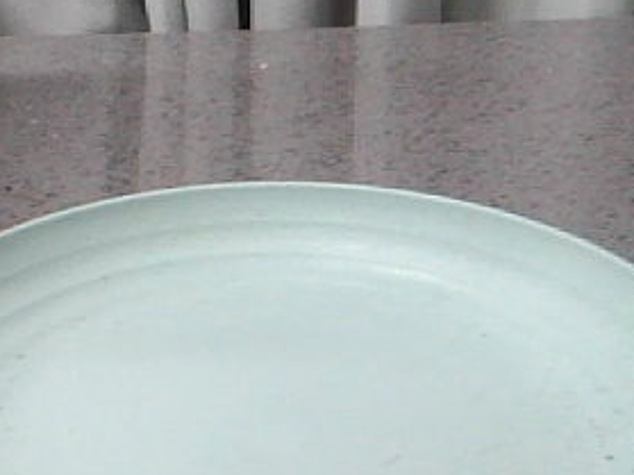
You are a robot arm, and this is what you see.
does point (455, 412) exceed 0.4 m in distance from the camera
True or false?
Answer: False
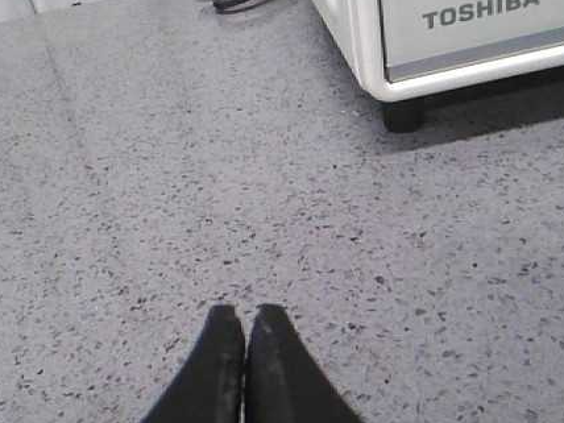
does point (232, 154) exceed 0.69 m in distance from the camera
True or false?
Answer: False
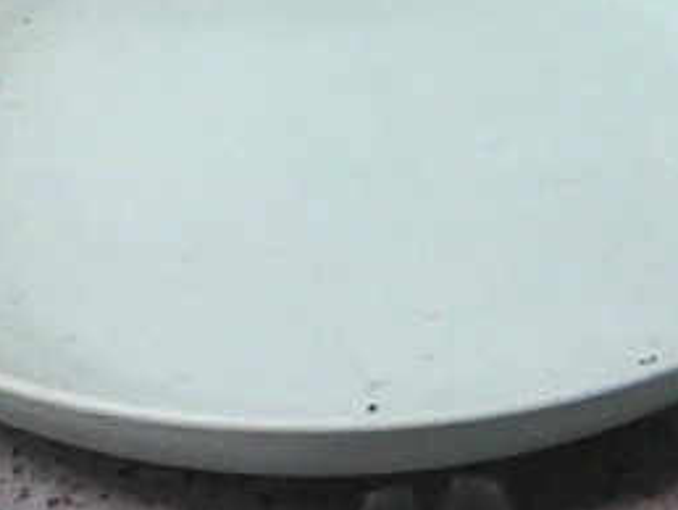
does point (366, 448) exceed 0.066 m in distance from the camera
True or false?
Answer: True
